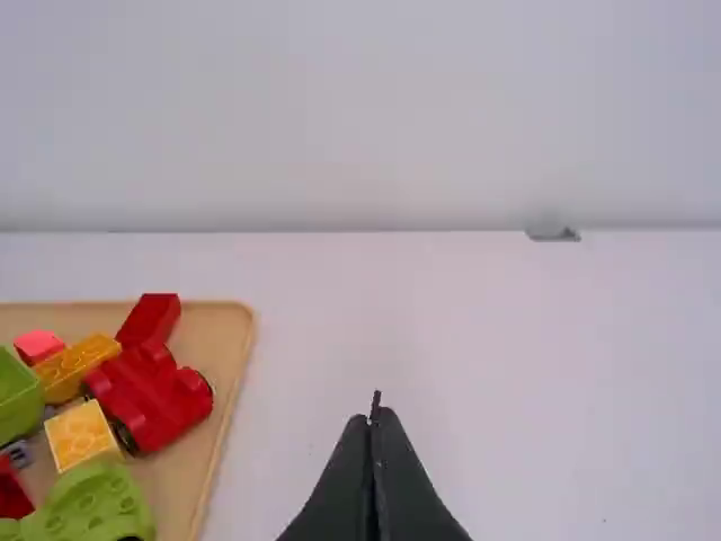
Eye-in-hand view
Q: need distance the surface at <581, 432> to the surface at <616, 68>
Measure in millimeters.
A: 413 millimeters.
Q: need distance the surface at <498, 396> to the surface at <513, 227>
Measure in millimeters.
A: 319 millimeters.
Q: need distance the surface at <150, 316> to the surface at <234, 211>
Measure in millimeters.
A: 230 millimeters.
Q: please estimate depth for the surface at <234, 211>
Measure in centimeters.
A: 57.7 centimeters.
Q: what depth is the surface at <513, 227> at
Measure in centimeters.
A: 60.1 centimeters.
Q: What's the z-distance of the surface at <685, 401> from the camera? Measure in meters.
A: 0.338 meters.
